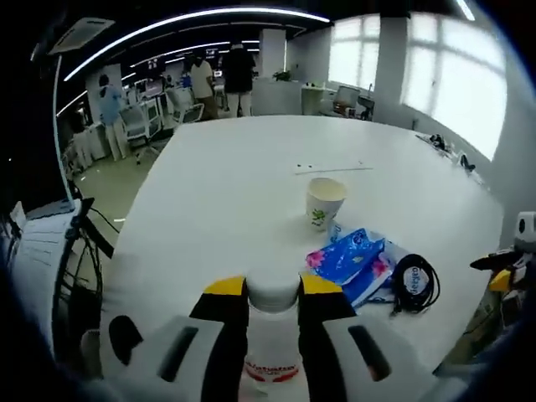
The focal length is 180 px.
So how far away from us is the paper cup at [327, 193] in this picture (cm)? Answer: approx. 29.2 cm
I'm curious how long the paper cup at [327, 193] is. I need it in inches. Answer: approx. 3.6 in
